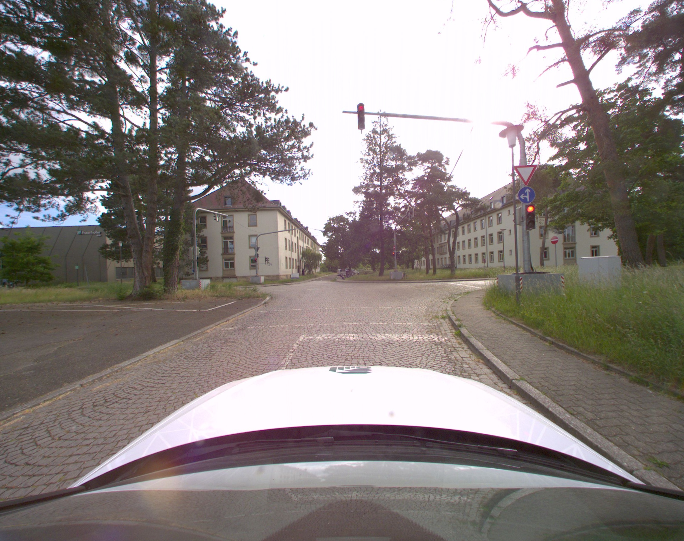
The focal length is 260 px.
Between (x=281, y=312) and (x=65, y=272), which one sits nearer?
(x=281, y=312)

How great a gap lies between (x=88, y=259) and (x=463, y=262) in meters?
74.7

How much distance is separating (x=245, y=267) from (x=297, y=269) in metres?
16.9

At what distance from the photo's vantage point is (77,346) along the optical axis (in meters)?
5.50

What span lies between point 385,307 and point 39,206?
479 inches

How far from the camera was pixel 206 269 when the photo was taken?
1666 inches

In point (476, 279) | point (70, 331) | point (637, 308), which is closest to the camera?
point (637, 308)

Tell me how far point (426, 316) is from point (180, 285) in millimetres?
17353

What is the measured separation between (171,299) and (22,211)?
649cm

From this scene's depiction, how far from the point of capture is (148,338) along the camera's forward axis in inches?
246

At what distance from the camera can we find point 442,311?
29.7 ft

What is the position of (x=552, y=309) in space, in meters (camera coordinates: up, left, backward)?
(-0.90, -4.67, -5.80)

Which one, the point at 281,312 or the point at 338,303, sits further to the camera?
the point at 338,303

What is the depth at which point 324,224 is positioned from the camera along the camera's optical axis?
5412 cm

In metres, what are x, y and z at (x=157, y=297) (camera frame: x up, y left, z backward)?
(-1.55, 10.25, -13.88)

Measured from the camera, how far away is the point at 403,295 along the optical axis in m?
14.2

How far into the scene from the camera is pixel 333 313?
347 inches

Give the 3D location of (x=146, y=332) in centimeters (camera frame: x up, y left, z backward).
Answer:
(-167, 534, -684)

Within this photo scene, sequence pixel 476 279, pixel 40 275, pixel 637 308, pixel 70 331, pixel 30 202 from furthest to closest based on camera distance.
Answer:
pixel 40 275 > pixel 476 279 > pixel 30 202 > pixel 70 331 > pixel 637 308

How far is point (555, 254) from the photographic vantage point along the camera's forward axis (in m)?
42.3

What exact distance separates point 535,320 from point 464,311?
2880 mm

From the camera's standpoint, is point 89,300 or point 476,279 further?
point 476,279

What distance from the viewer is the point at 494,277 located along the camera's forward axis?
33.0 feet
